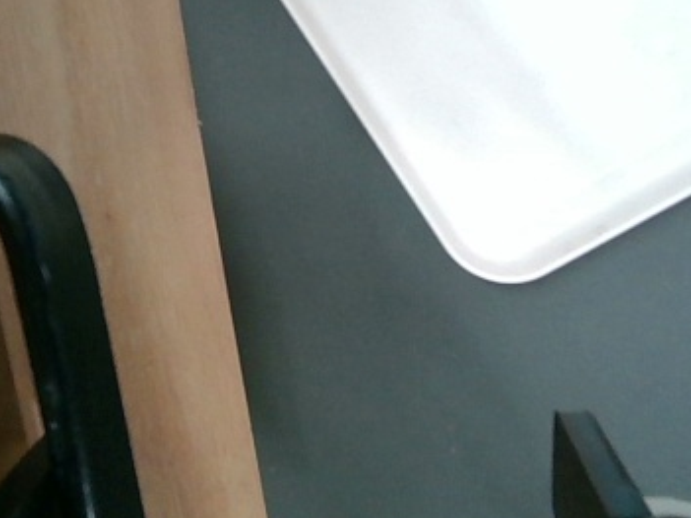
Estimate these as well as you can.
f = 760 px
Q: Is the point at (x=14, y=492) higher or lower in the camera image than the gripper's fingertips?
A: In the camera image, the point at (x=14, y=492) appears lower than the gripper's fingertips.
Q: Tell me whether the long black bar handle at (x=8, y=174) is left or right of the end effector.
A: I'd say left.
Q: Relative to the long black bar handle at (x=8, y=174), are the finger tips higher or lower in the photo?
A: In the photo, the finger tips appear lower than the long black bar handle at (x=8, y=174).
